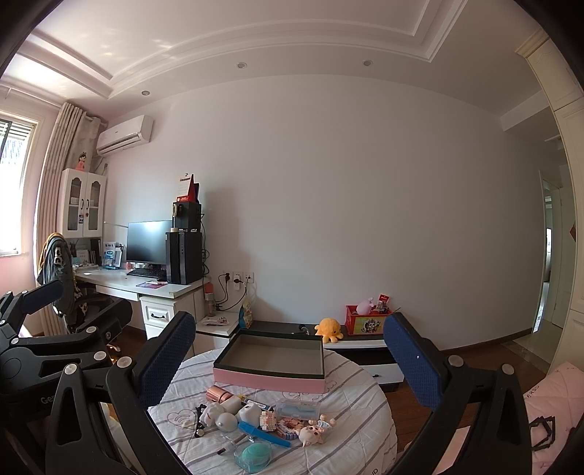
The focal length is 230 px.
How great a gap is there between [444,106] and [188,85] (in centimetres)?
258.7

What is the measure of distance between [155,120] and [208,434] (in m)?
2.621

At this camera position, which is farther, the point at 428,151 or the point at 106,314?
the point at 428,151

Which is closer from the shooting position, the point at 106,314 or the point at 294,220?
the point at 106,314

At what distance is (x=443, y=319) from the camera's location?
1604 millimetres

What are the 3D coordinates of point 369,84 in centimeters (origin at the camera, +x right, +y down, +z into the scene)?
(76.4, -153.5, 157.2)

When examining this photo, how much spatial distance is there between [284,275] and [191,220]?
815 millimetres

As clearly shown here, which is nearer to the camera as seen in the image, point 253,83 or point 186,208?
point 186,208

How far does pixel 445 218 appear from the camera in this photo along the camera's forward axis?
5.167ft

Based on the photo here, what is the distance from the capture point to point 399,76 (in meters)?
1.415

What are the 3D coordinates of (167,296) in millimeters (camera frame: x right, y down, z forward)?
(-742, 288, 1232)

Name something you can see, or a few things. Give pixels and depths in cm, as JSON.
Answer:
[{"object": "pink box", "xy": [269, 380], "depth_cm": 48.0}, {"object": "round table", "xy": [350, 431], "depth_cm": 32.7}]

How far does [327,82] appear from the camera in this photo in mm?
1613

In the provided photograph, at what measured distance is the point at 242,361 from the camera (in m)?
0.600

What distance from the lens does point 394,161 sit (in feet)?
5.264

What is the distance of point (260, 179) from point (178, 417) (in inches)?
65.11

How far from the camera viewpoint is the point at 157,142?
180.0 centimetres

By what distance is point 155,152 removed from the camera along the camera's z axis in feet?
5.923
